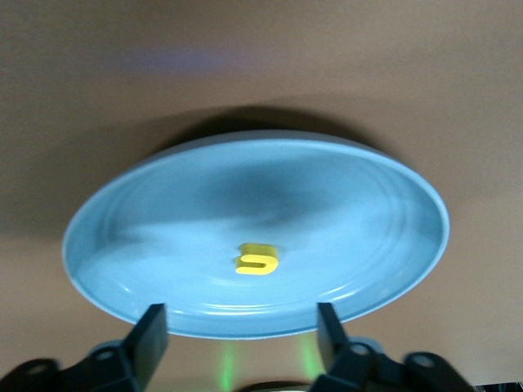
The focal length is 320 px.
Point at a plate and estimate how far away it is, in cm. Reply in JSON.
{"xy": [327, 204], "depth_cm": 16.4}
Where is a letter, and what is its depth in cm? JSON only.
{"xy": [257, 260], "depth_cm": 18.6}
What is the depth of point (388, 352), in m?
0.41
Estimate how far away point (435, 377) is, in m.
0.09
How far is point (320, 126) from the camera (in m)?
0.13
